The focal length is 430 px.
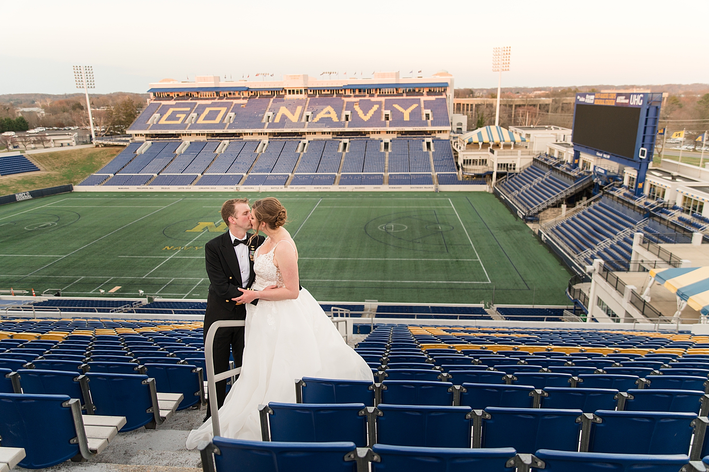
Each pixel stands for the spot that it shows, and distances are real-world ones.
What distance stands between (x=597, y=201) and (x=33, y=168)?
61.9 meters

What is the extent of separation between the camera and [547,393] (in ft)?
13.5

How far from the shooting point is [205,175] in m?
52.2

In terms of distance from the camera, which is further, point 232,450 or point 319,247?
point 319,247

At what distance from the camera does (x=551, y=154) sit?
4650 cm

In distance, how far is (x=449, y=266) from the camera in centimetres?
2652

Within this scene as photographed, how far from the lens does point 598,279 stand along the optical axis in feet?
62.4

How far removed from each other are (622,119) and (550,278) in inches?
520

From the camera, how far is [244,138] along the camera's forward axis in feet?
203

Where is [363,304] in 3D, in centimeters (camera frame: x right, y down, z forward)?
(42, 313, 1970)

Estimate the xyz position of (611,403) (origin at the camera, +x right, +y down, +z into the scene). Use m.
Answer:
(2.49, 1.62, 4.16)

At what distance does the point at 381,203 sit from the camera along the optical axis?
42.5 metres

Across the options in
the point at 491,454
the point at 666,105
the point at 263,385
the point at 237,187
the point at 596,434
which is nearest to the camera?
the point at 491,454

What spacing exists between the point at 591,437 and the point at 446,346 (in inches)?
205

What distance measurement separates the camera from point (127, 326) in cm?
1222

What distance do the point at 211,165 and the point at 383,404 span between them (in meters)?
55.1

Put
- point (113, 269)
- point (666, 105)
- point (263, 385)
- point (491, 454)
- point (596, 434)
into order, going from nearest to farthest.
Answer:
1. point (491, 454)
2. point (596, 434)
3. point (263, 385)
4. point (113, 269)
5. point (666, 105)

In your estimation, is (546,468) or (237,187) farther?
(237,187)

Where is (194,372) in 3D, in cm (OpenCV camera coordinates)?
(-199, 170, 533)

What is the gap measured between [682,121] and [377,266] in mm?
52702

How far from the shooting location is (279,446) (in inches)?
100

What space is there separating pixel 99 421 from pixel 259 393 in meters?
1.83

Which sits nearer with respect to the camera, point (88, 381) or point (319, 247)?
point (88, 381)
